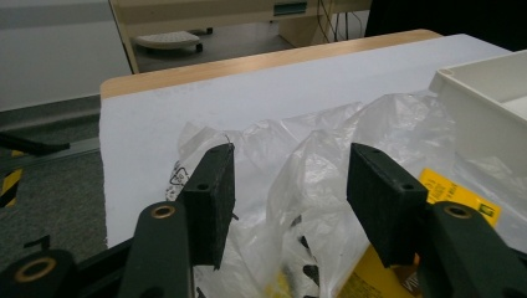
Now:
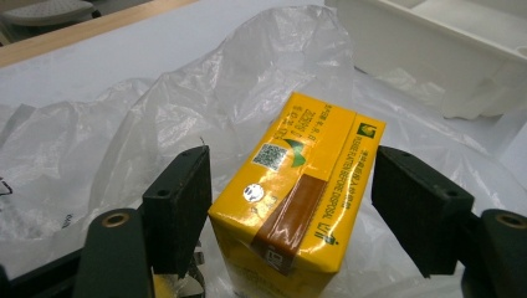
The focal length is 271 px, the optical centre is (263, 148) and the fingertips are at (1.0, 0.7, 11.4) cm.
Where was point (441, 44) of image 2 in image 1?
out of view
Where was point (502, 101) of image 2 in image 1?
out of view
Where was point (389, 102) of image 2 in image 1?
[482, 186]
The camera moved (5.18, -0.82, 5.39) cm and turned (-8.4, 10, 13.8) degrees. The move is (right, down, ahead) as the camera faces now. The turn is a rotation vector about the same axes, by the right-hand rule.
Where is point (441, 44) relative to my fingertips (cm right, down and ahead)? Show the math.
Same point in image 1: out of view, so can't triangulate
Estimated depth ≈ 21.6 cm
Right of the camera ≈ 14.4 cm
Down from the camera ≈ -8.5 cm
Offset = (right, down, depth) - fingertips = (14.4, -8.5, 21.6) - (1.0, 0.7, 11.4) = (13.4, -9.2, 10.2) cm
Would the fingertips close on that exact spot? no
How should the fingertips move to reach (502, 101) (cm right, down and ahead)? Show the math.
Same point in image 1: out of view, so can't triangulate
Estimated depth ≈ 22.5 cm
Right of the camera ≈ 20.1 cm
Down from the camera ≈ -4.0 cm
Offset = (right, down, depth) - fingertips = (20.1, -4.0, 22.5) - (1.0, 0.7, 11.4) = (19.1, -4.7, 11.1) cm
Would the fingertips close on that exact spot? no
